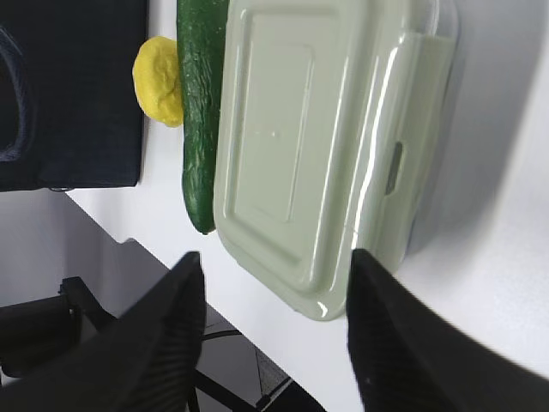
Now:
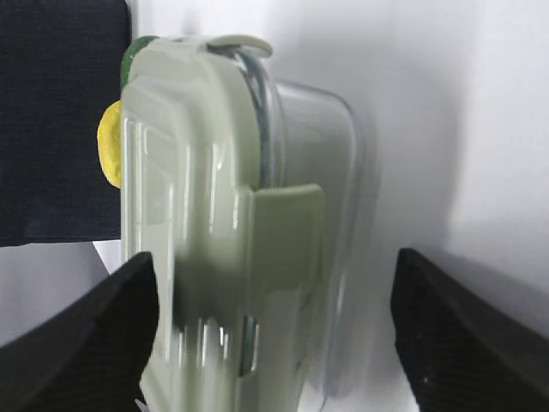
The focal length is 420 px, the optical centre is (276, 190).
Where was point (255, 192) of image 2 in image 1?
[422, 35]
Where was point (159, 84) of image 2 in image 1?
out of view
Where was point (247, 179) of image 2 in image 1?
[413, 26]
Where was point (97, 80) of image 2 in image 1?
[117, 21]
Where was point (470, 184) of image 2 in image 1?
out of view
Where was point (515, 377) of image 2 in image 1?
on the gripper
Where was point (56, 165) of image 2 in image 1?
[76, 105]
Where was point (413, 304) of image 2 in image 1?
on the gripper
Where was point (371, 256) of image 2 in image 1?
[458, 122]
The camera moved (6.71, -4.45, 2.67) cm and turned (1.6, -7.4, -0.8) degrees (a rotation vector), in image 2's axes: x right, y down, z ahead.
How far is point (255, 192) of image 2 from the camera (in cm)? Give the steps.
In image 1: (422, 35)
Lens distortion: small
Without the rotation = (422, 35) rotated by (-1.6, 7.4, 0.8) degrees = (486, 42)
Parallax in x = 486 − 255 = 231 px
Pixels from centre = 486 − 276 = 210 px
Depth = (focal length × move right − pixels from centre × move ahead) ÷ parallax = (420 × 6.71 − 210 × 2.67) ÷ 231 = (2818.2 − 560.7) ÷ 231 = 2257.5 ÷ 231 = 9.8 cm
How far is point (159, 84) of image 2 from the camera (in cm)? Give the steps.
In image 1: out of view, so can't triangulate
Depth by eye ≈ 13.4 cm
